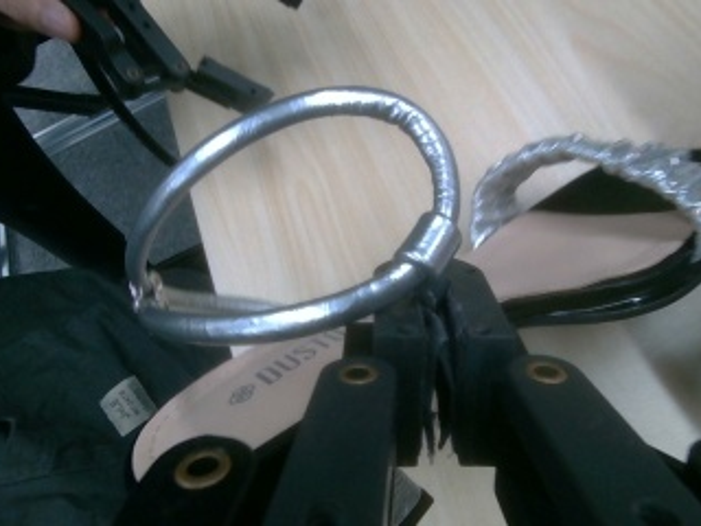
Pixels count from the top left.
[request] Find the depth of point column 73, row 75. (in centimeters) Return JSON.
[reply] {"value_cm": 125.2}
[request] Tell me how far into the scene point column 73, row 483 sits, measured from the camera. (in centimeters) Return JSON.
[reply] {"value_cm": 27.1}
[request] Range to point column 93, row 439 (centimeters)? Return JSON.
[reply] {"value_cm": 30.2}
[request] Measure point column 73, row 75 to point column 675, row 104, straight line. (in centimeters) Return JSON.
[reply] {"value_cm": 140.2}
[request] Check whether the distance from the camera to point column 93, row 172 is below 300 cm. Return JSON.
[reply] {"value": true}
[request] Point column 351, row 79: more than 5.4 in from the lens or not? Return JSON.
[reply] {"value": true}
